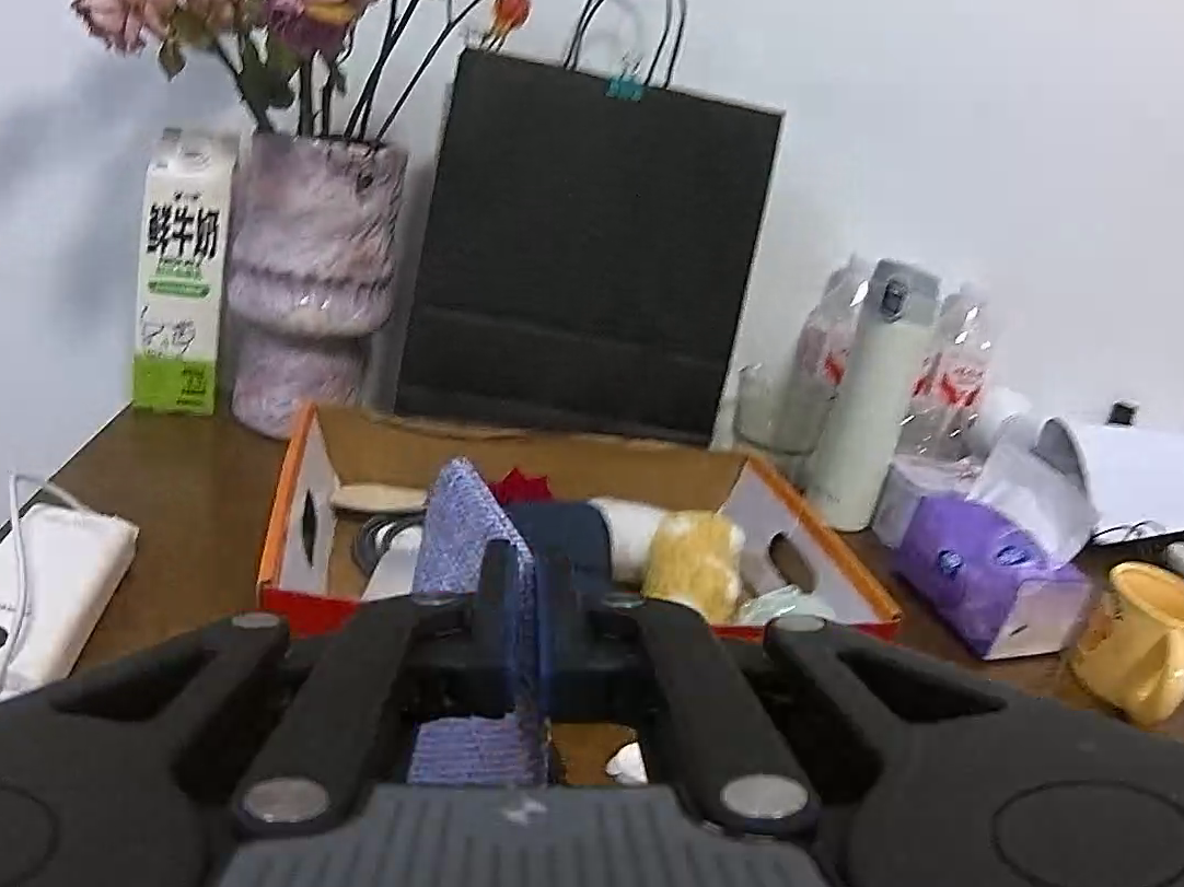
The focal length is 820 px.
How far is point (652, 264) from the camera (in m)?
0.609
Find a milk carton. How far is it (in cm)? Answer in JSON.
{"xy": [185, 222], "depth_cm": 59.2}
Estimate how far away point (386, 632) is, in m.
0.097
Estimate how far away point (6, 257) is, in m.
0.690
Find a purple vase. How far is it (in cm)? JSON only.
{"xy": [313, 208], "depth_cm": 57.0}
